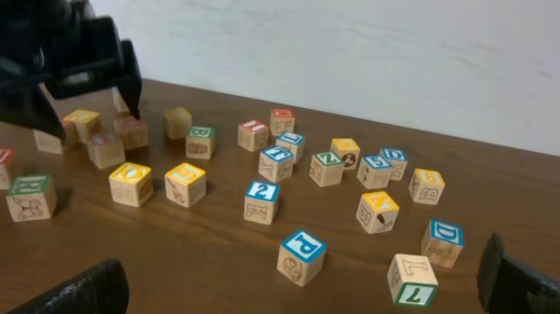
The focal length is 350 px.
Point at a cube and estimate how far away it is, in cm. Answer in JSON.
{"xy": [380, 208], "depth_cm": 36.0}
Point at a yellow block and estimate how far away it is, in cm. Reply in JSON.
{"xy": [132, 173], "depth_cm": 34.9}
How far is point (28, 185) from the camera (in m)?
0.312
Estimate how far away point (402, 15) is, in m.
0.533
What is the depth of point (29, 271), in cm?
27.5
